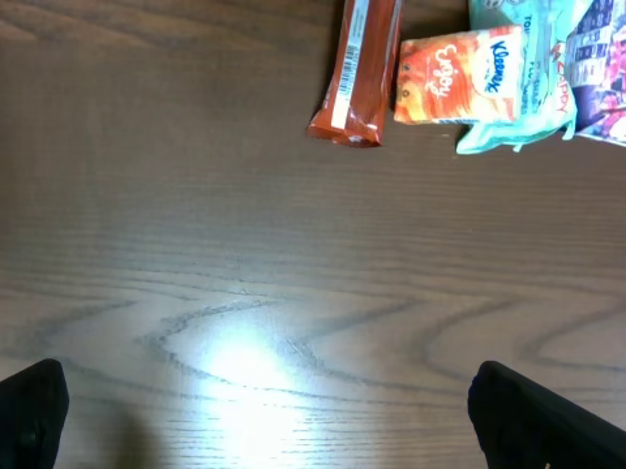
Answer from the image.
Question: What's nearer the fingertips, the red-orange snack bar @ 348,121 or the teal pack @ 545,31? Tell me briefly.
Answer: closer: the red-orange snack bar

